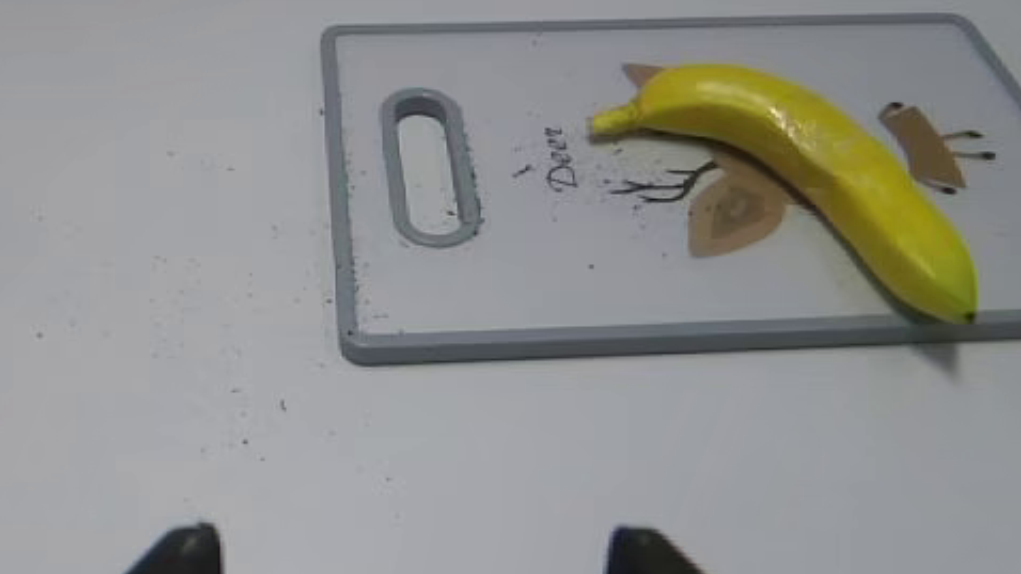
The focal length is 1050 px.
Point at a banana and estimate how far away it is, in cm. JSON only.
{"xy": [742, 107], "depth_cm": 49.3}
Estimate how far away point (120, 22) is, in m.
0.570
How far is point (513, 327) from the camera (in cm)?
43.4
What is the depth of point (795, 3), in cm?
61.5
